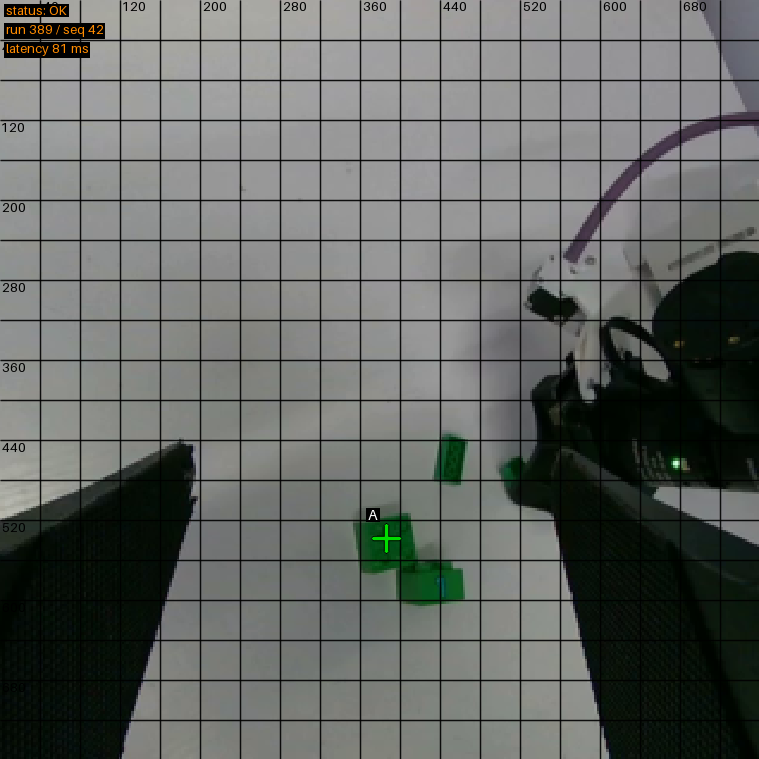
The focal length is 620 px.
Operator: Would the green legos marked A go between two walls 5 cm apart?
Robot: yes
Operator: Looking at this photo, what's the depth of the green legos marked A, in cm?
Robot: 38.0 cm
